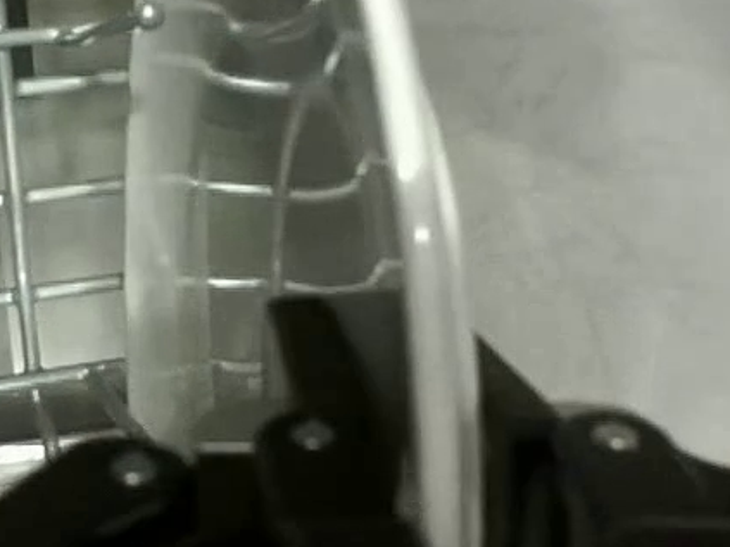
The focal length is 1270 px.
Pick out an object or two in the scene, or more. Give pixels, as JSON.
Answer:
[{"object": "white plate", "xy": [254, 59]}]

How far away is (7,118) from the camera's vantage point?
0.293 metres

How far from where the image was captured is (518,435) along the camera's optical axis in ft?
0.454

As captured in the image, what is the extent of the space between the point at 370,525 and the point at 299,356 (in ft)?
0.153

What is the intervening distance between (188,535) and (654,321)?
0.368 ft

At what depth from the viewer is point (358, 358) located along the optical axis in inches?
5.89

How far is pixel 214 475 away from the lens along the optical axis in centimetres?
13.1

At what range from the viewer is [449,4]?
8.82 inches

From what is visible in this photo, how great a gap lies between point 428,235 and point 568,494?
0.099ft

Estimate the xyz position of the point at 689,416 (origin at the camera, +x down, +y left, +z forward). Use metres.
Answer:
(0.023, -0.050, 0.212)

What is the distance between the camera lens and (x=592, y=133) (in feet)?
0.708

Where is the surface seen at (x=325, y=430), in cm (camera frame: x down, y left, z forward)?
(1.6, 0.4, 13.0)

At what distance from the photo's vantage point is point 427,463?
0.137m

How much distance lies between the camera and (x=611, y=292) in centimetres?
22.0
